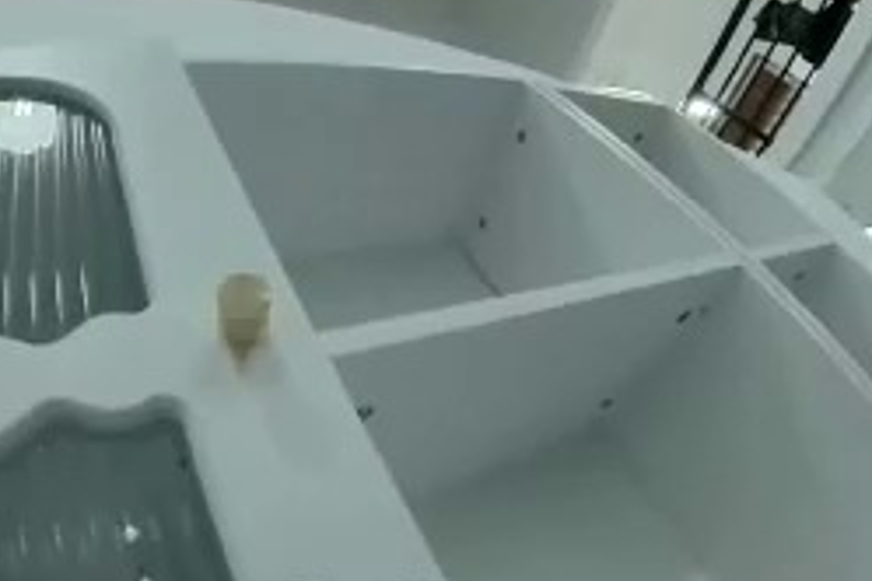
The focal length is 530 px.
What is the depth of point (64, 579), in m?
0.134
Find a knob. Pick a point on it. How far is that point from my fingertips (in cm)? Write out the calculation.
Where the fingertips would meet: pixel (407, 573), depth ~ 11.0 cm
Knob: pixel (243, 306), depth ~ 18.7 cm
Ahead = object depth - fingertip depth = 18.7 - 11.0 = 7.7 cm
Right of the fingertips ~ -5.4 cm
Down from the fingertips ~ -6.2 cm
Total distance = sqrt(ahead**2 + right**2 + down**2) = sqrt(7.7**2 + (-5.4)**2 + (-6.2)**2) = 11.3 cm
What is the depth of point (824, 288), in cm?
54.1
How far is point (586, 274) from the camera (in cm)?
54.2
